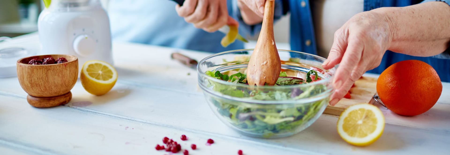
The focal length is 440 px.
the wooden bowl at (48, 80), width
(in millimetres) Looks like 106 millimetres.
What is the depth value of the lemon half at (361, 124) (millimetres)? About 665 millimetres from the camera.
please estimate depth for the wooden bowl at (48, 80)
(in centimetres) The depth is 77.7 centimetres.
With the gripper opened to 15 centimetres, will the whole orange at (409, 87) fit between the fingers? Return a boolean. True
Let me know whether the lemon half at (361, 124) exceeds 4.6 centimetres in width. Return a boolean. True
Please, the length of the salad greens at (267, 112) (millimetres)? I'd say 171 millimetres.
